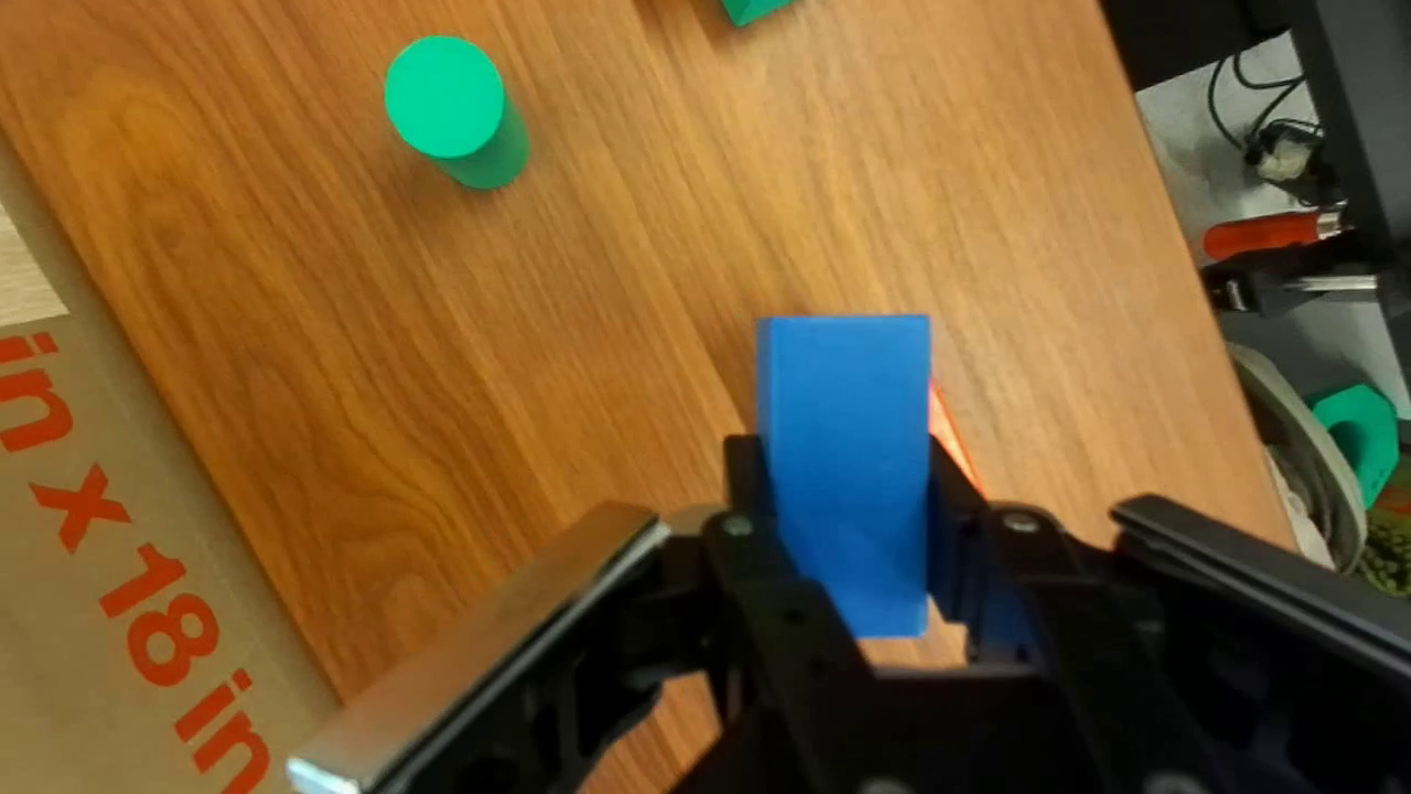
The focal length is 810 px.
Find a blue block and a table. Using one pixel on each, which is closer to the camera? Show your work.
Blue block: at (846, 409), depth ≈ 15.2 cm
Table: at (606, 331), depth ≈ 28.8 cm
Comparison: 15.2 < 28.8
Closer: blue block
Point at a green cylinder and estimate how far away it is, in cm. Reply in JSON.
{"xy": [456, 111], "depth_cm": 21.0}
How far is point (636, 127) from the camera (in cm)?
27.9
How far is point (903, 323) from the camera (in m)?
0.15
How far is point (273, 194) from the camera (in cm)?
27.1
